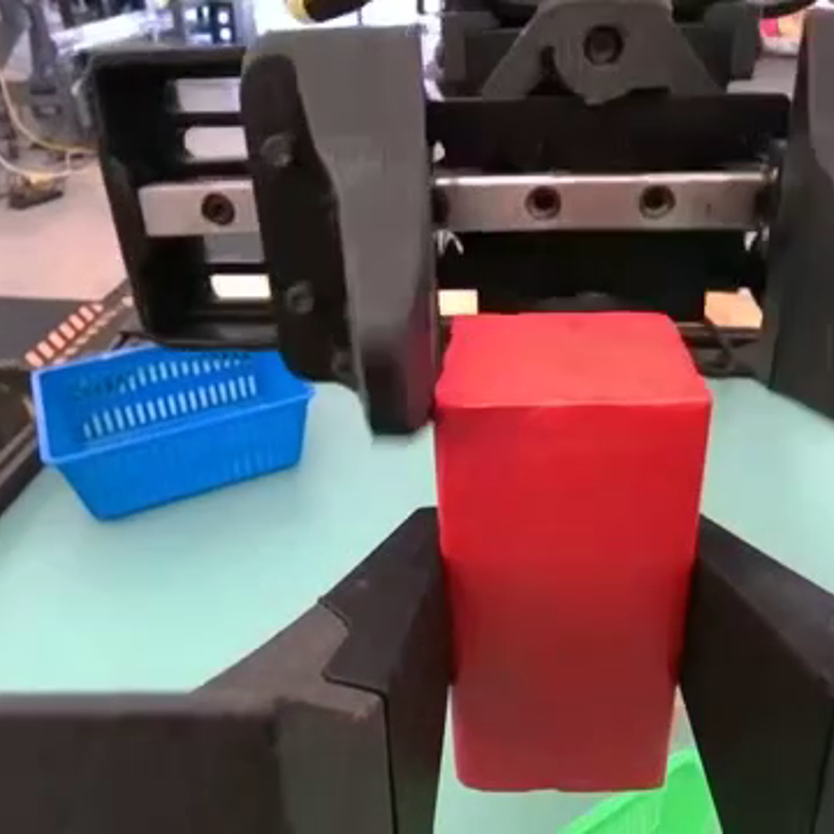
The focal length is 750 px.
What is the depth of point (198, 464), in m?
0.445
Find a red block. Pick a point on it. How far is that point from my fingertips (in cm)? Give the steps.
Where the fingertips would meet: at (557, 555), depth ≈ 11.0 cm
Red block: at (571, 394), depth ≈ 8.5 cm
Forward = object depth − fingertip depth = 8.5 − 11.0 = -2.5 cm
Right of the fingertips ≈ -0.1 cm
Down from the fingertips ≈ -2.2 cm
Distance = √(forward² + right² + down²) = √((-2.5)² + (-0.1)² + (-2.2)²) = 3.3 cm
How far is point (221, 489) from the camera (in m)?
0.464
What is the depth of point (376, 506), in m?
0.453
